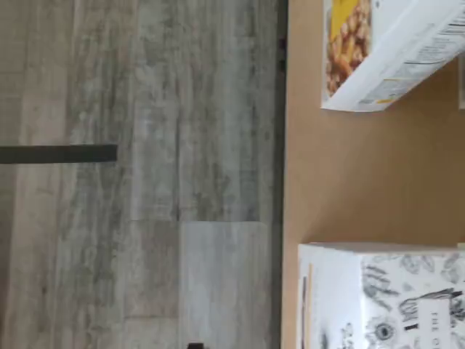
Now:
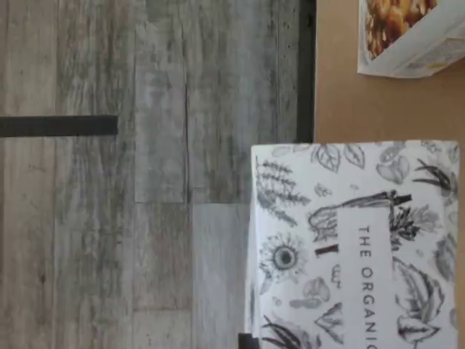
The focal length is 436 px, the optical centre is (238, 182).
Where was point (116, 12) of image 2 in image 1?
[119, 57]
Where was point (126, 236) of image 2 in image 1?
[121, 251]
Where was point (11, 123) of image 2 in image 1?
[23, 151]
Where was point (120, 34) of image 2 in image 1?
[121, 76]
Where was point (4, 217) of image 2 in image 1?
[13, 232]
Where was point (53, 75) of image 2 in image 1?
[62, 109]
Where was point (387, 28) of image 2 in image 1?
[339, 72]
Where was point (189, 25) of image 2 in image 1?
[181, 68]
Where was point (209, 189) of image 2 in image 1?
[196, 208]
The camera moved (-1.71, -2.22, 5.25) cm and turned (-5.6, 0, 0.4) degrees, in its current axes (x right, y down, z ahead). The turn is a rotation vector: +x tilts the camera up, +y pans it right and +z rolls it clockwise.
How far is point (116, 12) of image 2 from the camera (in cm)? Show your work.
In image 1: (119, 57)
Lens distortion: small
Corrected for the turn = (119, 57) rotated by (5.6, 0, -0.4) degrees = (114, 10)
Parallax in x = 114 - 116 = -2 px, too small to triangulate
Estimated depth ≈ 41.1 cm
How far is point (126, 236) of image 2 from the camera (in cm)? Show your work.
In image 1: (121, 251)
Lens distortion: small
Corrected for the turn = (121, 251) rotated by (5.6, 0, -0.4) degrees = (123, 209)
Parallax in y = 209 - 236 = -27 px
Pixels from centre = 209 - 182 = 27 px
Depth = (focal length * move down - pixels from centre * move ahead) / parallax = (436 * (-2.22) - 27 * 5.25) / (-27) = (-967.92 - 141.75) / (-27) = -1109.67 / (-27) = 41.1 cm
